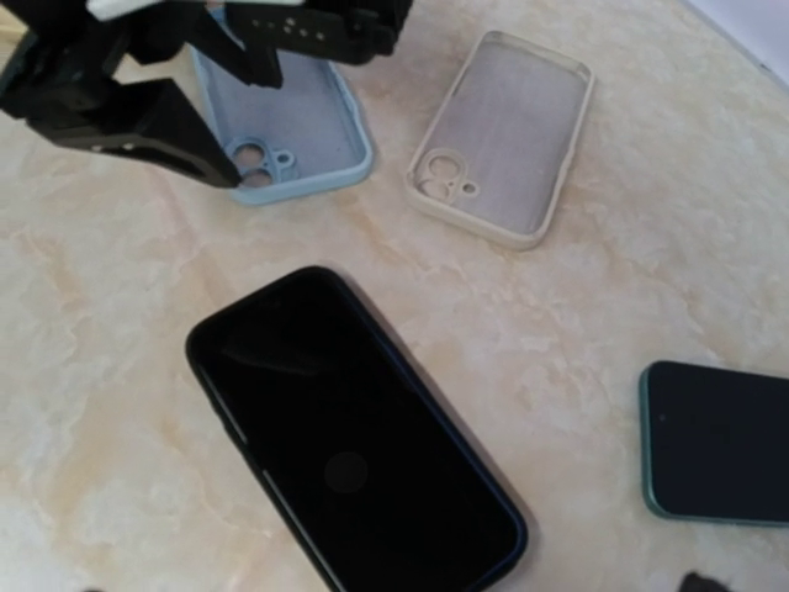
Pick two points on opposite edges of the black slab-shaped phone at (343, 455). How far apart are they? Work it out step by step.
Physical size: about 7.5 cm
Opposite edges: (273, 503), (430, 396)
Size in pixels = sqrt((430 - 273)^2 + (503 - 396)^2) = 190 px
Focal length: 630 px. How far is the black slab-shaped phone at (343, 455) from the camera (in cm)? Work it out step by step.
Distance = focal length * physical size / size in pixels = 630 * 7.5 / 190 = 24.9 cm
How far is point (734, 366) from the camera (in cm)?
28.4
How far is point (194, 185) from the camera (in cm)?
30.8
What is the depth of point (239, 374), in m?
0.252
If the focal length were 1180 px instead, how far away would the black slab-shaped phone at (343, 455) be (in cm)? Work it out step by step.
Distance = focal length * physical size / size in pixels = 1180 * 7.5 / 190 = 46.6 cm
